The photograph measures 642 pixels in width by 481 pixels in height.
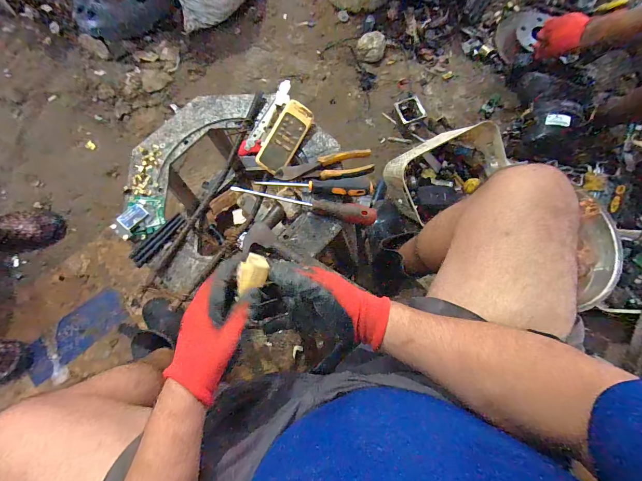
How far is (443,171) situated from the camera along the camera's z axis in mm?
816

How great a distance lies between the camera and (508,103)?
0.916 m

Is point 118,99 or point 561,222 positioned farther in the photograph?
point 118,99

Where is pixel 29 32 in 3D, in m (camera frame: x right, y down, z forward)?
(-1.073, -0.766, 1.108)

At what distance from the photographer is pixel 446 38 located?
101.7 cm

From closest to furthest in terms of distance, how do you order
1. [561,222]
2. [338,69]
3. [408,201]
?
[561,222] < [408,201] < [338,69]

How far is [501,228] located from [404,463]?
290 mm

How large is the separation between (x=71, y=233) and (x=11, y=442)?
0.763m

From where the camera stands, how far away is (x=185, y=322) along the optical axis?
35.0cm

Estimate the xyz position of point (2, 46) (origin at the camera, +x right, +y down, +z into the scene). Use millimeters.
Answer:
(-1141, -696, 1079)

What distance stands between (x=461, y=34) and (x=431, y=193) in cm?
66.2

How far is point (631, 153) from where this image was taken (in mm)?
875

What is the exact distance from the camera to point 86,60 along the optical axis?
108.9cm

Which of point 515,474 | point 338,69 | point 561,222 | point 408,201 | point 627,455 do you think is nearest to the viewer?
point 627,455

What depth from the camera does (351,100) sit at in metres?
0.973

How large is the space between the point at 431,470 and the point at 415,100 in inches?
35.95

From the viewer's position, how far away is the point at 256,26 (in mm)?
1079

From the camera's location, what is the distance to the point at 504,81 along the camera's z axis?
36.62 inches

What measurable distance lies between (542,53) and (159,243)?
1085mm

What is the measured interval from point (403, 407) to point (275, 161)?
16.80 inches

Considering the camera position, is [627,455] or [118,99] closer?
[627,455]

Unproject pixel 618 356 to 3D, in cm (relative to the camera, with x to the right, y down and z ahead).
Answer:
(70.1, 27.4, 71.2)

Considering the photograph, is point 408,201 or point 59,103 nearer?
point 408,201
